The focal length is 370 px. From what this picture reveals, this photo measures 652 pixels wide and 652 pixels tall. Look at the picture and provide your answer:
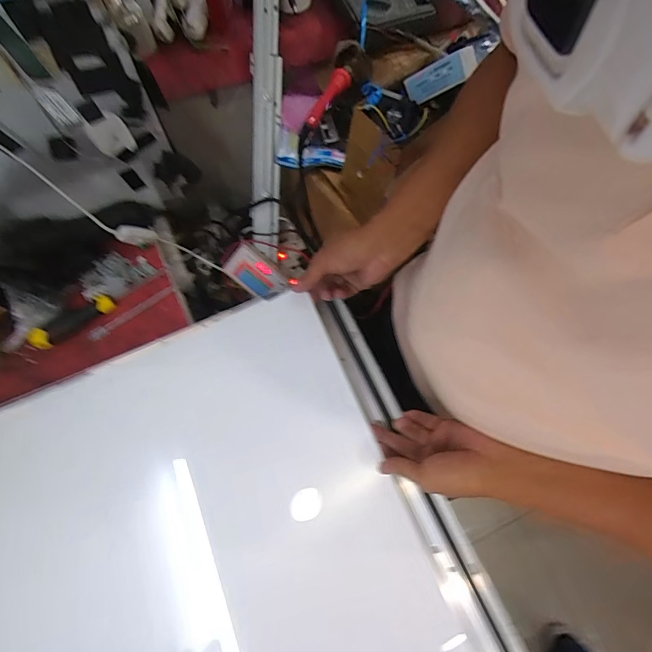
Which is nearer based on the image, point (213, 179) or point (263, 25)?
point (263, 25)

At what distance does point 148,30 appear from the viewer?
0.51 metres

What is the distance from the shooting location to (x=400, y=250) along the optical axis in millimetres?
402

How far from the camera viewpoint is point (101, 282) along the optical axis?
52.1cm

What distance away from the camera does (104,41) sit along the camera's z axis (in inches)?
13.55

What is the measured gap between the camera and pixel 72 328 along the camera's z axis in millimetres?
491

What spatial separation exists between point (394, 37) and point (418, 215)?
0.36 m

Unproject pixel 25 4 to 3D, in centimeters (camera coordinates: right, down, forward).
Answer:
(-24.0, -25.7, 29.9)

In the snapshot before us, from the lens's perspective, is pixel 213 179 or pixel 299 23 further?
pixel 213 179

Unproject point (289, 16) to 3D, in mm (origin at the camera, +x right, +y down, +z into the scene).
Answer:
(-53, -448, 542)

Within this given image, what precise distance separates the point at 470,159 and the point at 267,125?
0.33 metres

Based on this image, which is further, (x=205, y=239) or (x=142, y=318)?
(x=205, y=239)

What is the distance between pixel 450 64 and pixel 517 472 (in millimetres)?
422

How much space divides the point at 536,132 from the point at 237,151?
64.5cm

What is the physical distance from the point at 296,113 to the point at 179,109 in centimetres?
18.4

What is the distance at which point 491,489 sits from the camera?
33.2cm

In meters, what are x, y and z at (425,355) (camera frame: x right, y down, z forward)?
(0.104, 0.031, 0.392)

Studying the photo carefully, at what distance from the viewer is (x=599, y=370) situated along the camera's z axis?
21.5 centimetres

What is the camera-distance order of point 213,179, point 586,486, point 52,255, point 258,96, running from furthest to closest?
point 213,179, point 258,96, point 52,255, point 586,486

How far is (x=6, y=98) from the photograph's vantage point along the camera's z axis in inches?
13.64

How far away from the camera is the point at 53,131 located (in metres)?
0.39

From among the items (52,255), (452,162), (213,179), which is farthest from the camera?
(213,179)

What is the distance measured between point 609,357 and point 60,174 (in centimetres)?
54.4
